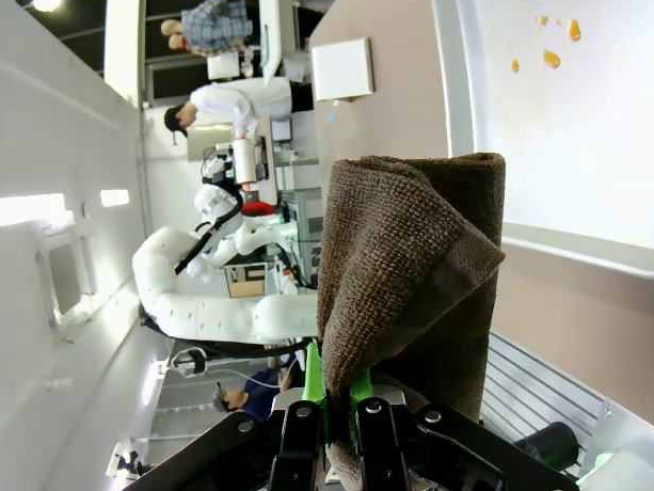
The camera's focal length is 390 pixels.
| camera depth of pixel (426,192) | 0.103 meters |
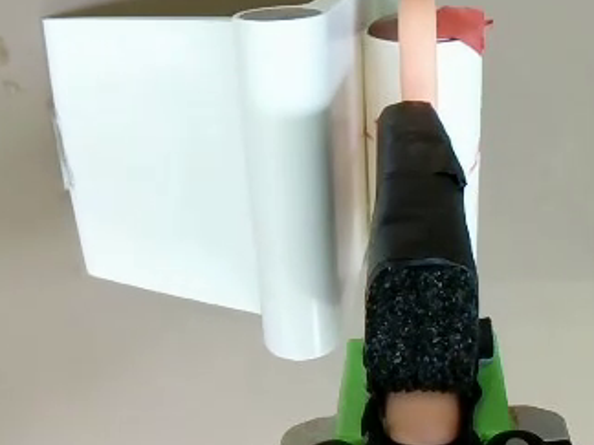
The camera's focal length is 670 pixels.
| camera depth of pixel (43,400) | 0.281 meters |
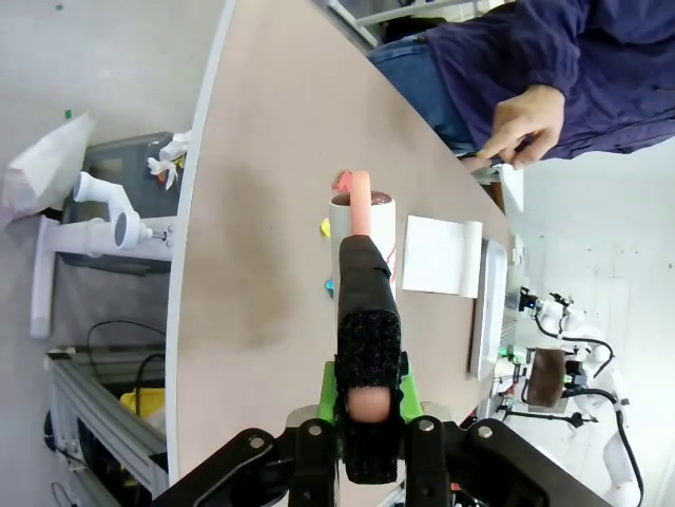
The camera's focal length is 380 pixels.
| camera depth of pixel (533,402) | 0.931 meters |
